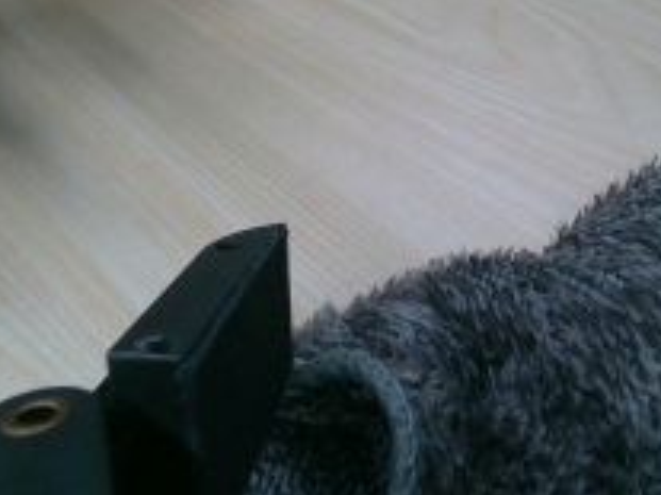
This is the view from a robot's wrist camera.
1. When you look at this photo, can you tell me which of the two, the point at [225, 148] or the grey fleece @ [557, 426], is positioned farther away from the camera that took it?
The more distant is the point at [225, 148].
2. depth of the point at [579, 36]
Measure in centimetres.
That's 20.6 centimetres.
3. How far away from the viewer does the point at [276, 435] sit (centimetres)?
Roughly 10.2 centimetres.
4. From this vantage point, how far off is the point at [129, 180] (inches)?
The point at [129, 180] sits about 8.3 inches away.
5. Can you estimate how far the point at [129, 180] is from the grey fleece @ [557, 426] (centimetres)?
The distance is about 14.4 centimetres.
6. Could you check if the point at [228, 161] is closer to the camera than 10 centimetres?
nope
